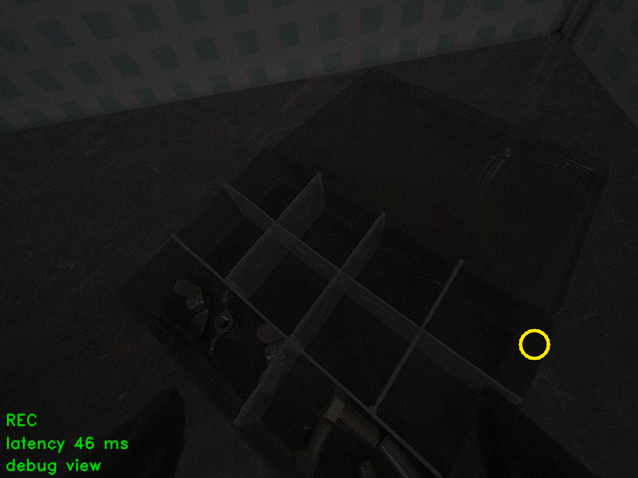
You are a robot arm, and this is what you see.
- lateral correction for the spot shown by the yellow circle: Right by 15.6 centimeters.
